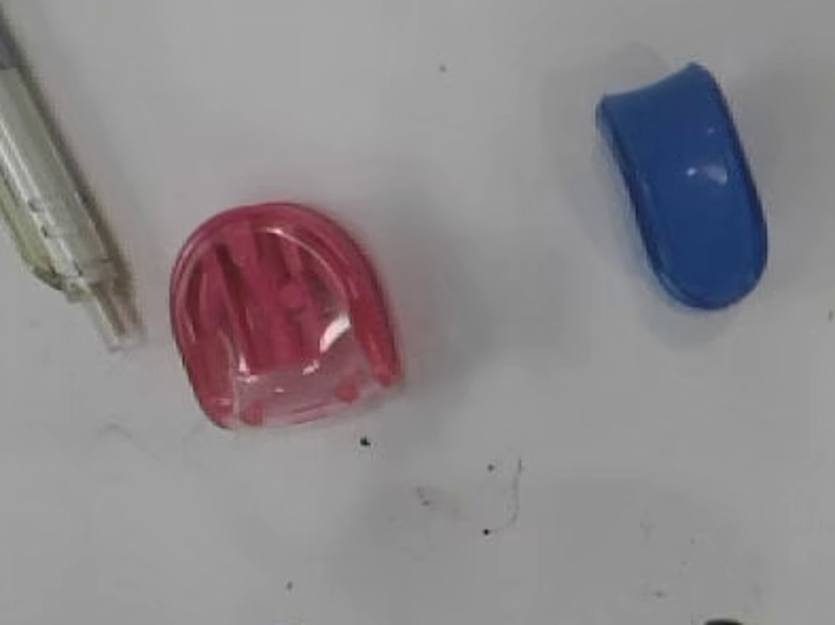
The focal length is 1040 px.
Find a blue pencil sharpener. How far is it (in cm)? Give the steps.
Pixel: (683, 179)
Edges: (652, 86), (731, 303)
Apparent size = sqrt((731 - 652)^2 + (303 - 86)^2) = 231 px
True size: about 3.8 cm
Distance from the camera = focal length * true size / apparent size = 1040 * 3.8 / 231 = 17.1 cm
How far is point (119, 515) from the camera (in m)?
0.216
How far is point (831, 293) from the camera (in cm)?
19.9
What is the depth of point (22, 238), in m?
0.195
